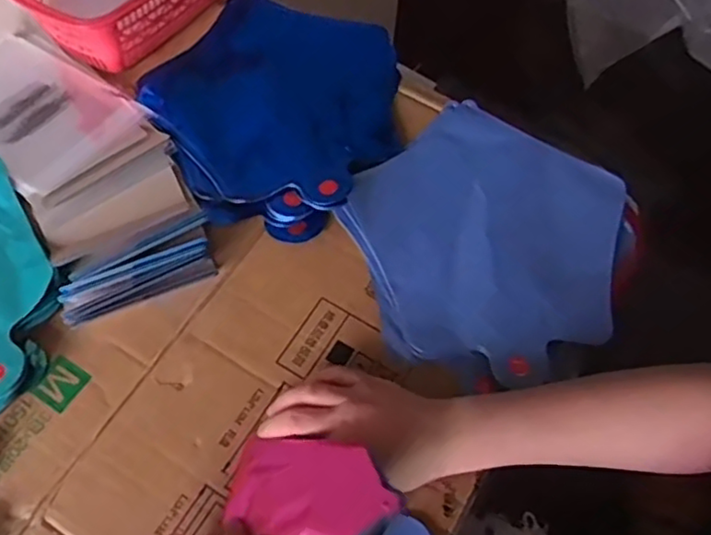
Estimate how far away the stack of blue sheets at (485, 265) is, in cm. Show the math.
Endpoints: (335, 209), (633, 207)
Real span ≈ 24.9 cm
Apparent span = √((633 - 335)² + (209 - 207)²) = 298 px
Focal length ≈ 650 px
Distance from the camera = focal length × real span / apparent span = 650 × 24.9 / 298 = 54.3 cm
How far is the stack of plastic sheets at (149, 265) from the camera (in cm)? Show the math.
Endpoints: (58, 297), (208, 242)
Real span ≈ 12.4 cm
Apparent span = √((208 - 58)² + (297 - 242)²) = 160 px
Distance from the camera = focal length × real span / apparent span = 650 × 12.4 / 160 = 50.4 cm
